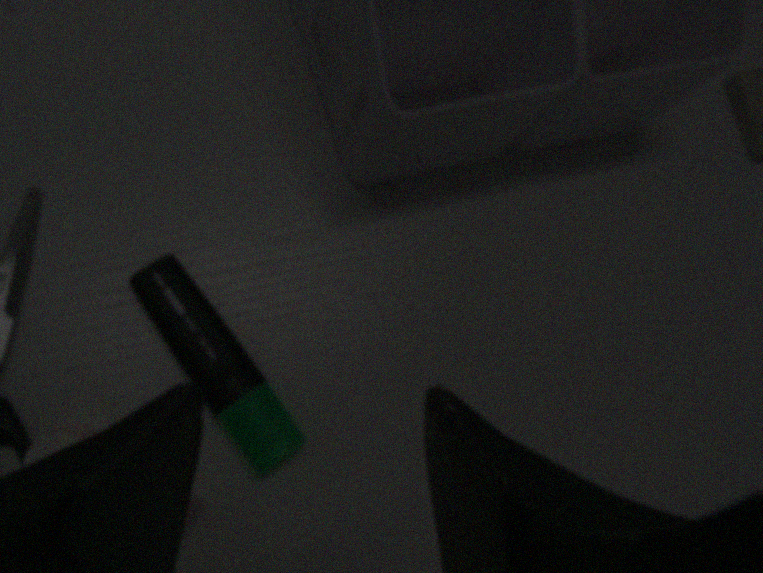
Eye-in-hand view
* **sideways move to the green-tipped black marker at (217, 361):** Left: 1.8 inches.
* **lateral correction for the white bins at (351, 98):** Right.
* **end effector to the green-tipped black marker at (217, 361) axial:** 2.9 inches.
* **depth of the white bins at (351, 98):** 10.6 inches.
